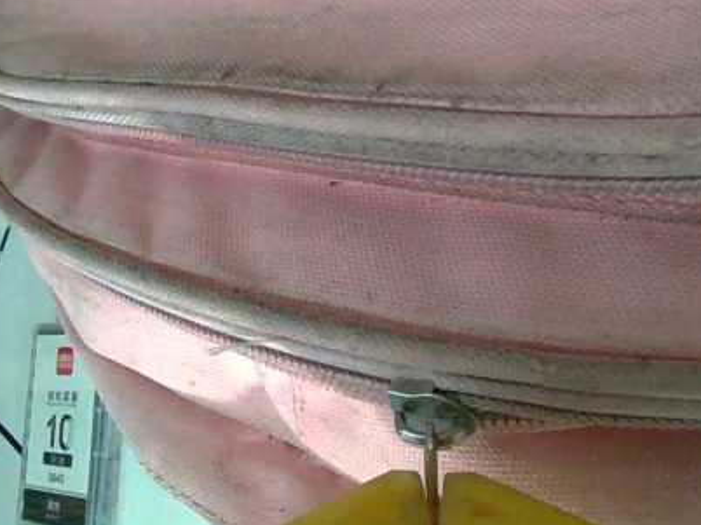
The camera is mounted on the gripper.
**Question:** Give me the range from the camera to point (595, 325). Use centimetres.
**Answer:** 7.9 centimetres.

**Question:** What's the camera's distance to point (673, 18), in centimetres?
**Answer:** 7.8 centimetres.

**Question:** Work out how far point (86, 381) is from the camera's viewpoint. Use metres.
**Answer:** 0.295 metres.

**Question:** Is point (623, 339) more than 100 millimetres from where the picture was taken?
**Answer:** No.

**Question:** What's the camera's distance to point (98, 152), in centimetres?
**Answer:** 13.3 centimetres.

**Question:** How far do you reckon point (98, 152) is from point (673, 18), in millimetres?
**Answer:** 102 millimetres.

